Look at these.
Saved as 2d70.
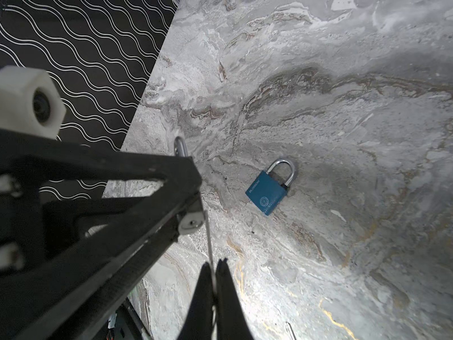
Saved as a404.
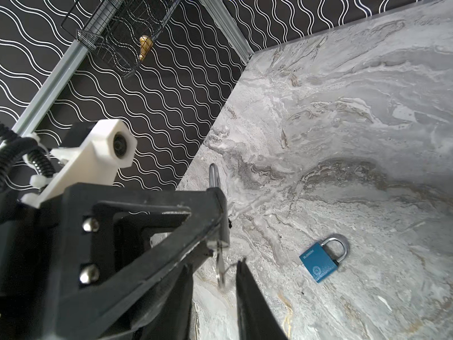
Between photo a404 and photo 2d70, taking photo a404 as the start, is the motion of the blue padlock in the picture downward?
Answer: no
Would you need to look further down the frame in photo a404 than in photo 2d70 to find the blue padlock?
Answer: yes
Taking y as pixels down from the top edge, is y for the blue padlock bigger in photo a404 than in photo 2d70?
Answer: yes
